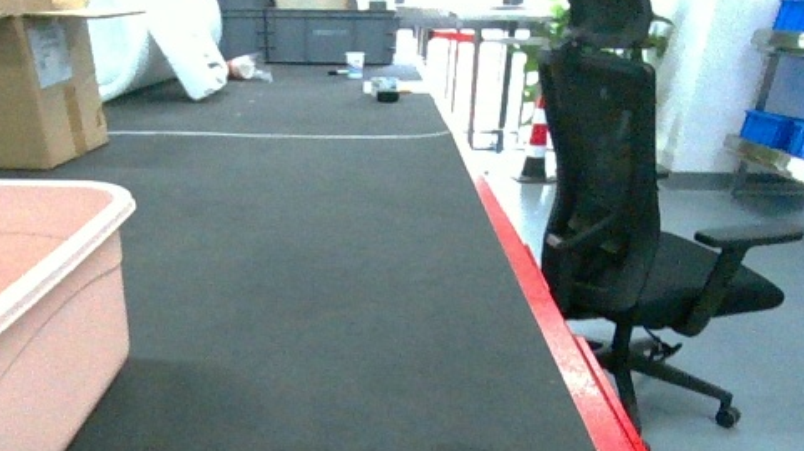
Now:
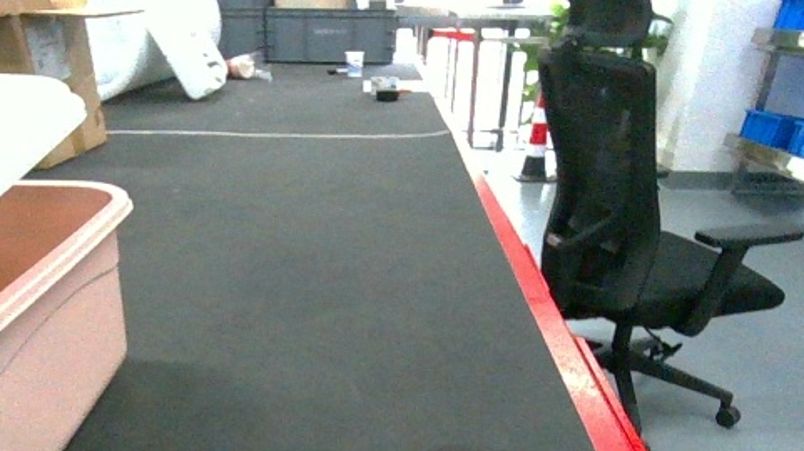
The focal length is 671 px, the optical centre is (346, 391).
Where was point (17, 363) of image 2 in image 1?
[21, 360]
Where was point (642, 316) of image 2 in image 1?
[642, 316]
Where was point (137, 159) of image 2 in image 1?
[139, 159]
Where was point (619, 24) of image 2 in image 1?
[618, 25]
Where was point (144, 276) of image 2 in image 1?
[146, 275]
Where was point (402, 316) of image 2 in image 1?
[402, 315]
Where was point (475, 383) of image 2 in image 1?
[476, 381]
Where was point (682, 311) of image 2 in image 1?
[682, 311]
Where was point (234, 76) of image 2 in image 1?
[235, 76]
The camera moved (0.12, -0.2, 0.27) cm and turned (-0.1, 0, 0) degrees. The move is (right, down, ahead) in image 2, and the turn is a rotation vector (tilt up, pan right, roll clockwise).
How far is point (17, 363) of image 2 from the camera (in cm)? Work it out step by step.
Match in image 1: (21, 360)
Lens distortion: small
Without the rotation = (21, 360) rotated by (0.1, 0, 0) degrees = (21, 359)
Shift in x = 21 - 17 = 4 px, too small to triangulate
Estimated depth ~ 37.8 cm
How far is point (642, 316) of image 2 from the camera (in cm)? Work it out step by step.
Match in image 1: (642, 316)
Lens distortion: small
Without the rotation = (642, 316) rotated by (0.1, 0, 0) degrees = (642, 315)
Shift in y = 315 - 316 = -1 px, too small to triangulate
Estimated depth ~ 170.6 cm
